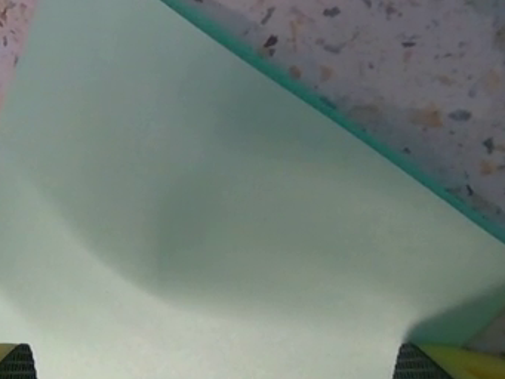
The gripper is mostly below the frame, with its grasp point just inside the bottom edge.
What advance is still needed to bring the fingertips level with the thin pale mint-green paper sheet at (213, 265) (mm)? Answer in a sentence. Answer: The thin pale mint-green paper sheet is 18 mm ahead.
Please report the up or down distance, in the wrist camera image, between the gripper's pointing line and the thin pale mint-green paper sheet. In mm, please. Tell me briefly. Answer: Just 8 mm up.
